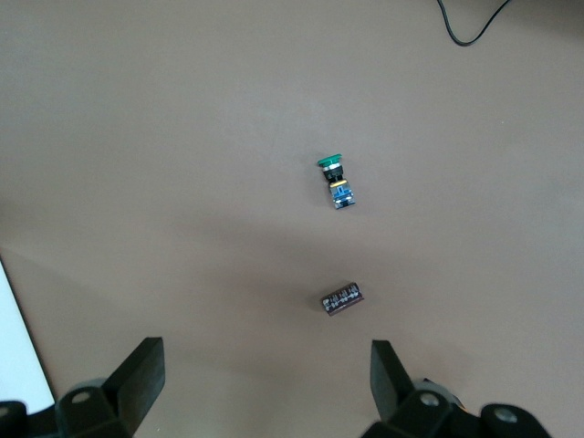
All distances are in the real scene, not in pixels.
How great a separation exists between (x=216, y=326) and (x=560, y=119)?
634mm

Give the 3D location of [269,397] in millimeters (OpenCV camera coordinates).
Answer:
(-42, 304, 604)

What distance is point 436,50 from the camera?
0.526 m

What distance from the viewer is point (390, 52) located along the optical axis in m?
0.528

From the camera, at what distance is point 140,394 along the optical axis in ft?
0.419

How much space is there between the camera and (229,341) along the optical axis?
592 mm

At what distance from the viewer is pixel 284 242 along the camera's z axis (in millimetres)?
568

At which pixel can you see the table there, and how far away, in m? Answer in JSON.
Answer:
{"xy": [264, 379], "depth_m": 0.599}

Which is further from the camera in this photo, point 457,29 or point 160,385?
point 457,29

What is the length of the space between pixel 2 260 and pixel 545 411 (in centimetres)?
94.9

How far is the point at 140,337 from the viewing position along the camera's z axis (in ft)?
1.947

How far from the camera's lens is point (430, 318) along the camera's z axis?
0.580m

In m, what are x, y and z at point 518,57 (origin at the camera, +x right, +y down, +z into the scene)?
(0.337, -0.246, 0.525)

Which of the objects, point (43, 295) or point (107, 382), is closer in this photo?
point (107, 382)

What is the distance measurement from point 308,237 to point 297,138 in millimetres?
157

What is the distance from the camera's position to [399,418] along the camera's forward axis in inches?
3.86

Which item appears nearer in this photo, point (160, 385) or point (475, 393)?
point (160, 385)

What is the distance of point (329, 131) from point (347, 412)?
1.555 feet
